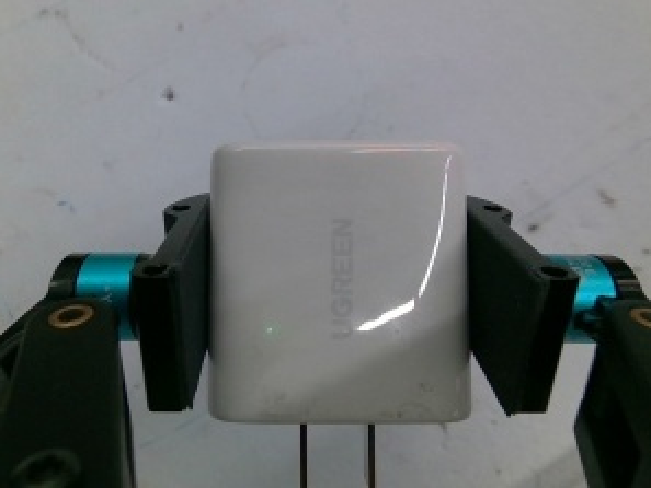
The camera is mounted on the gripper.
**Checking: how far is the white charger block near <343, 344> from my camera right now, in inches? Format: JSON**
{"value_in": 3.7}

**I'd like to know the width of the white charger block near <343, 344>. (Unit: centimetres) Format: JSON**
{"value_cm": 5.0}

